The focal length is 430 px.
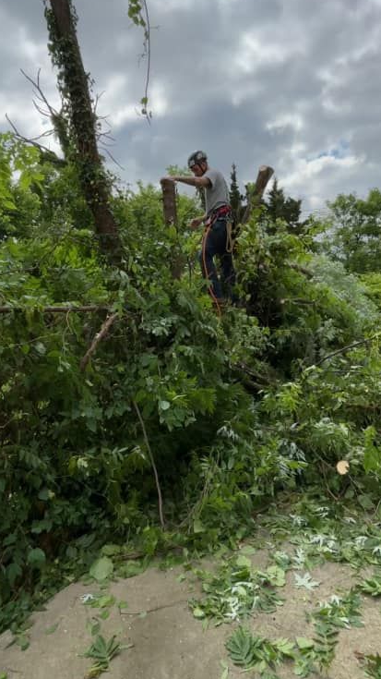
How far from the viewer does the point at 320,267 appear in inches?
316

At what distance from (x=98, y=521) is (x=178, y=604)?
2.63 feet

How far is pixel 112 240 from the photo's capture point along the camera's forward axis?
3.34m

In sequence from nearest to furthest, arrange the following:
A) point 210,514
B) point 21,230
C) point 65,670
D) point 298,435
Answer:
point 65,670
point 210,514
point 298,435
point 21,230

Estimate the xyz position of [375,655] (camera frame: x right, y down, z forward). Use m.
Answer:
(0.69, 1.17, 1.68)

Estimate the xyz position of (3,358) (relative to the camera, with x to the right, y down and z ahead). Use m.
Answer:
(-0.99, 0.09, 2.35)

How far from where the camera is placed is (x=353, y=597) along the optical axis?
1.97 metres

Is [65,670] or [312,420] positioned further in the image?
[312,420]

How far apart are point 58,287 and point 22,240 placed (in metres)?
0.49

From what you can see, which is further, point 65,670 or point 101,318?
point 101,318

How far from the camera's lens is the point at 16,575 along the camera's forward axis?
2299 millimetres

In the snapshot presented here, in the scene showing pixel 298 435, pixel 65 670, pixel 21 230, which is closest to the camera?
pixel 65 670

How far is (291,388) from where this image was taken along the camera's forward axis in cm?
329

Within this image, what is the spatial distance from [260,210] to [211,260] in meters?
0.93

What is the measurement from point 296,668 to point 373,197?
41.4 m

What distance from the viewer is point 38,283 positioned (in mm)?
2587

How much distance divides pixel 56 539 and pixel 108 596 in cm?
58

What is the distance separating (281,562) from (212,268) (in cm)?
313

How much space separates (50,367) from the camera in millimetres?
2378

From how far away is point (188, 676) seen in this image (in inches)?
66.7

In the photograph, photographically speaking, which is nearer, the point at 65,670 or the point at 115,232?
the point at 65,670

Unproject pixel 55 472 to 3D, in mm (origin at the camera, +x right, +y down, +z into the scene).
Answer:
(-766, 748, 2570)

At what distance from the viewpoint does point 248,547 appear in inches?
96.6
